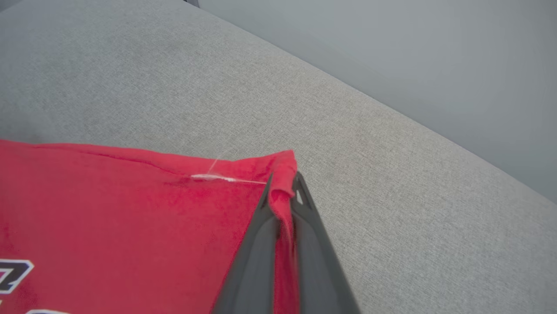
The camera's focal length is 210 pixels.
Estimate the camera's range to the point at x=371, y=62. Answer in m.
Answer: Somewhere near 0.402 m.
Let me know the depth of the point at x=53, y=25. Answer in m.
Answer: I'd say 0.299 m.
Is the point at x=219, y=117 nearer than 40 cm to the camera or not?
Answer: yes
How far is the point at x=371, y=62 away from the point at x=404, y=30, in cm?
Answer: Around 7.5 cm.
